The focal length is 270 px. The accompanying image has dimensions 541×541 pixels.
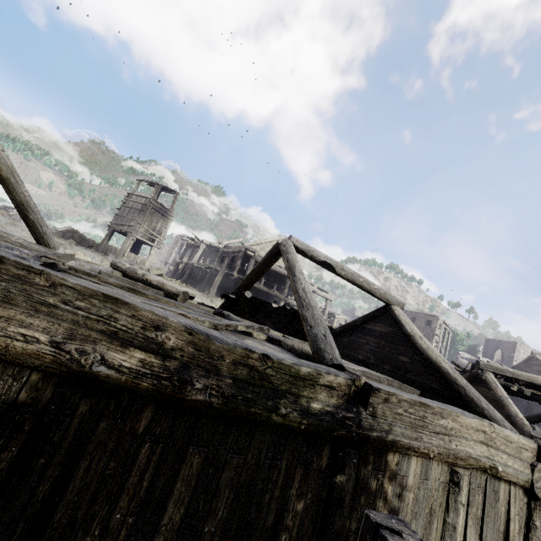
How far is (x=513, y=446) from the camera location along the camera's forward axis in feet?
16.6

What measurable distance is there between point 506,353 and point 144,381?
208 feet

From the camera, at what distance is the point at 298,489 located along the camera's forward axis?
3387 mm

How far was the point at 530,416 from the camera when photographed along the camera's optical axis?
572 inches

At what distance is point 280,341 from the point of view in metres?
6.12

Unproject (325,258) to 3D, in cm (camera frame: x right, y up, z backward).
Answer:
(187, 41, -916)

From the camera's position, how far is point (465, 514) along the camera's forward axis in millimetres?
4320

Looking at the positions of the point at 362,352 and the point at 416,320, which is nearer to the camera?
the point at 362,352

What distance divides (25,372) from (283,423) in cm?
269

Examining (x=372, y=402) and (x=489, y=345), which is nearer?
(x=372, y=402)

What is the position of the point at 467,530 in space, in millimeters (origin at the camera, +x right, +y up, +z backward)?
(3179, -4204, -4375)

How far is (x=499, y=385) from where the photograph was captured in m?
11.7

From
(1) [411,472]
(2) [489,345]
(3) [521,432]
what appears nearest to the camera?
(1) [411,472]

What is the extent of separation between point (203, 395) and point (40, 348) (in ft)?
5.14

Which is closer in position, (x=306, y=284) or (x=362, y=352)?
(x=306, y=284)

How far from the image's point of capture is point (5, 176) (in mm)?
6965

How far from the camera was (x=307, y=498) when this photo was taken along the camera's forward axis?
11.2 ft

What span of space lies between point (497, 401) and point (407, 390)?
7772 mm

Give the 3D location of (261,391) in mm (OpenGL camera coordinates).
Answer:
(-107, -1460, -3256)

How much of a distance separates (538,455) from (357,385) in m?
4.47

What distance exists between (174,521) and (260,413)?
1336 mm

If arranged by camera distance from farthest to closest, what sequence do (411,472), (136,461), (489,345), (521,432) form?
(489,345)
(521,432)
(411,472)
(136,461)

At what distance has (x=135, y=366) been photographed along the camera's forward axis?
8.89 ft
